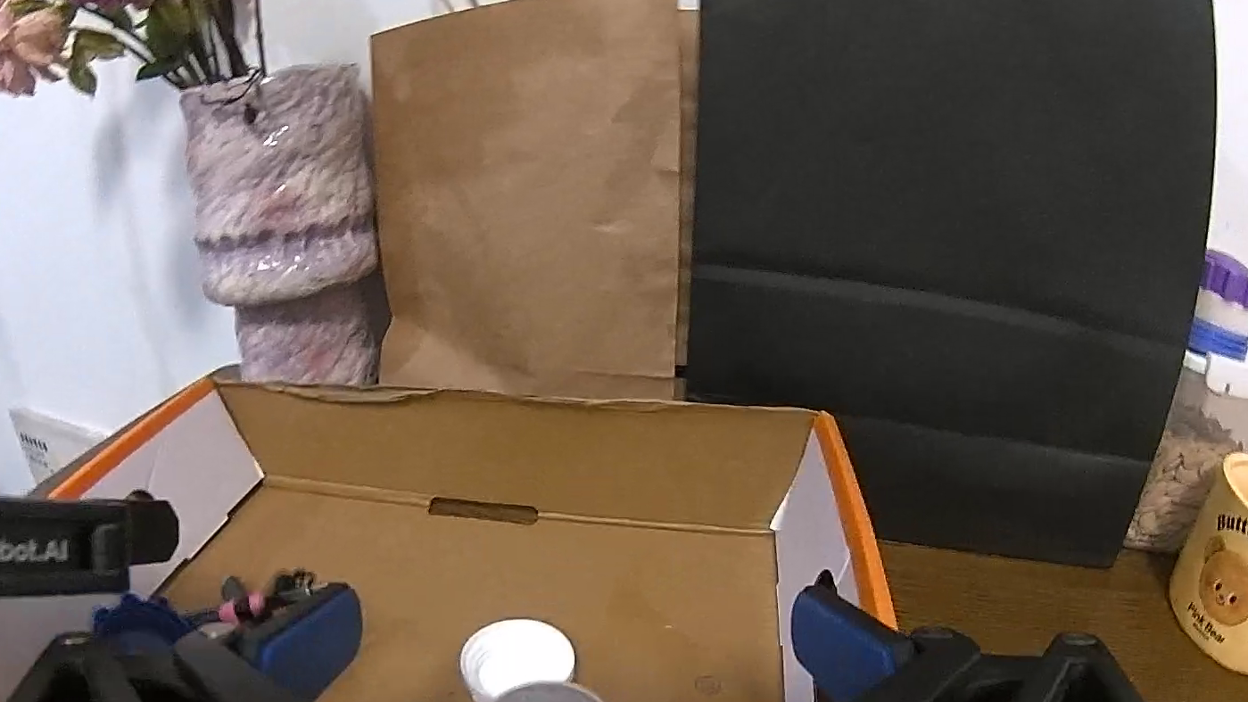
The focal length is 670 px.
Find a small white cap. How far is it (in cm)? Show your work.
Location: (515, 653)
Edge pixels: (461, 675), (568, 639)
Size in the image = √((568 − 461)² + (675 − 639)²) = 113 px
Real size ≈ 4.2 cm
Depth = focal length × real size / size in the image = 670 × 4.2 / 113 = 24.9 cm
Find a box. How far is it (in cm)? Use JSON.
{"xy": [664, 532], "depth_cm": 32.5}
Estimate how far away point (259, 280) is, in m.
0.371
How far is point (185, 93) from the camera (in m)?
0.321
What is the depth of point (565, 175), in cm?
34.1
